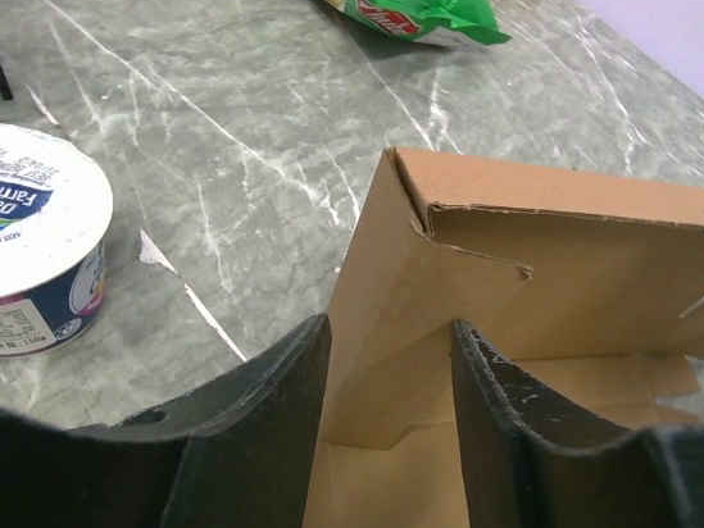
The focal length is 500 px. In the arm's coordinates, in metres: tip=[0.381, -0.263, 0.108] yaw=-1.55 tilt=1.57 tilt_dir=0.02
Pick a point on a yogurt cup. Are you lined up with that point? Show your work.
Yogurt cup: at (55, 190)
Spot straight below the gripper: (388, 330)
Error right in the image: about -0.113 m
Error up in the image: about 0.045 m
Image right, in the arm's axes = (cos(yaw), sin(yaw)) = (cos(-1.55), sin(-1.55)) = (0.021, -1.000)
Image up, in the arm's axes = (-sin(yaw), cos(yaw)) = (1.000, 0.021)
Move = error right * image right + error up * image up = -0.113 * (0.021, -1.000) + 0.045 * (1.000, 0.021) = (0.043, 0.114) m
New position = tip + move = (0.381, -0.263) + (0.043, 0.114) = (0.424, -0.149) m
Length of the move = sqrt(0.043^2 + 0.114^2) = 0.122 m
Lined up (within 0.02 m)? 0.122 >= 0.02, so no
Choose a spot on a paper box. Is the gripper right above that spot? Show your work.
Paper box: at (591, 274)
Spot straight below the gripper: (388, 330)
Error right in the image: about 0.079 m
Error up in the image: about 0.041 m
Image right, in the arm's axes = (cos(yaw), sin(yaw)) = (cos(-1.55), sin(-1.55)) = (0.021, -1.000)
Image up, in the arm's axes = (-sin(yaw), cos(yaw)) = (1.000, 0.021)
Move = error right * image right + error up * image up = 0.079 * (0.021, -1.000) + 0.041 * (1.000, 0.021) = (0.043, -0.078) m
New position = tip + move = (0.381, -0.263) + (0.043, -0.078) = (0.424, -0.341) m
Length of the move = sqrt(0.043^2 + (-0.078)^2) = 0.089 m
Lined up (within 0.02 m)? 0.089 >= 0.02, so no
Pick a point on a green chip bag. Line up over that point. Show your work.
Green chip bag: at (428, 1)
Spot straight below the gripper: (388, 330)
Error right in the image: about 0.024 m
Error up in the image: about 0.296 m
Image right, in the arm's axes = (cos(yaw), sin(yaw)) = (cos(-1.55), sin(-1.55)) = (0.021, -1.000)
Image up, in the arm's axes = (-sin(yaw), cos(yaw)) = (1.000, 0.021)
Move = error right * image right + error up * image up = 0.024 * (0.021, -1.000) + 0.296 * (1.000, 0.021) = (0.297, -0.018) m
New position = tip + move = (0.381, -0.263) + (0.297, -0.018) = (0.678, -0.281) m
Length of the move = sqrt(0.297^2 + (-0.018)^2) = 0.298 m
Lined up already (within 0.02 m)? 0.298 >= 0.02, so no
